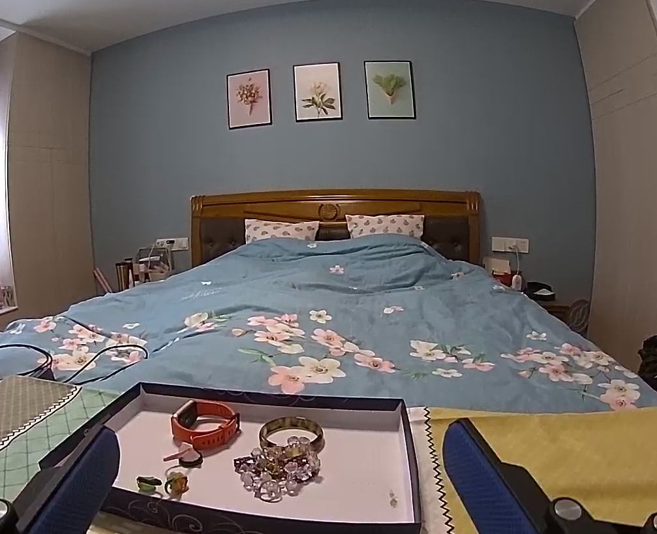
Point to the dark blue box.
(264, 524)

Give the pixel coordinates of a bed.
(342, 322)

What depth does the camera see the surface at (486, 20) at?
7.1 feet.

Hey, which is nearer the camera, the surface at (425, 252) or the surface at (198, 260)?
I'd say the surface at (425, 252).

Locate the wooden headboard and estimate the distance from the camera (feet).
(336, 207), 7.8 feet

